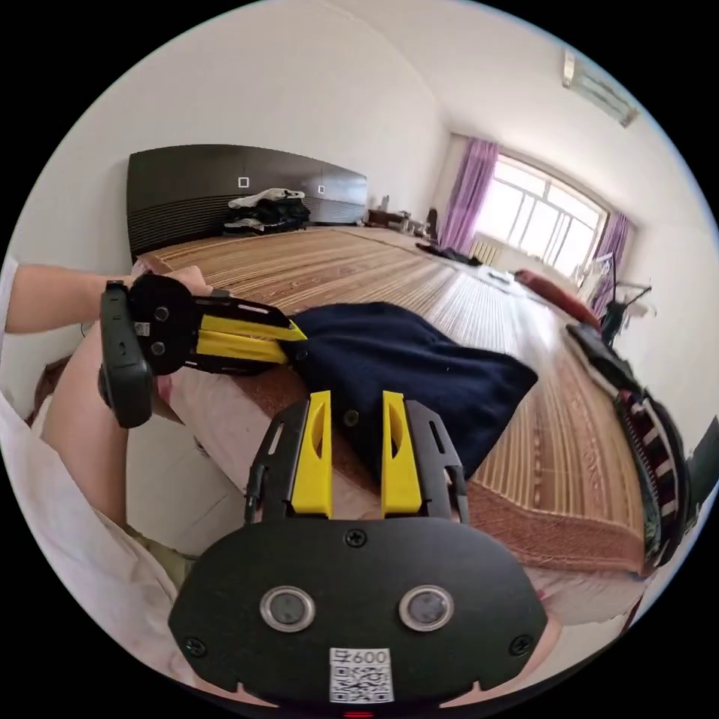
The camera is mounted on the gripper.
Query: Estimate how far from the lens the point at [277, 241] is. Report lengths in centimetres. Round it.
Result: 91 centimetres, roughly.
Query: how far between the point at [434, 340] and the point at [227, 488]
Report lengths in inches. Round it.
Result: About 36 inches, straight-line.
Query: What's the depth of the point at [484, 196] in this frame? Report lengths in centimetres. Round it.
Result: 294 centimetres.
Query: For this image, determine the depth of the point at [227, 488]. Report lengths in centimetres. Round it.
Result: Roughly 65 centimetres from the viewpoint.
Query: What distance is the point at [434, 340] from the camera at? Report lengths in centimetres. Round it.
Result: Roughly 37 centimetres from the viewpoint.
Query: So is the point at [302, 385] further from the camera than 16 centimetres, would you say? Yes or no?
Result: yes
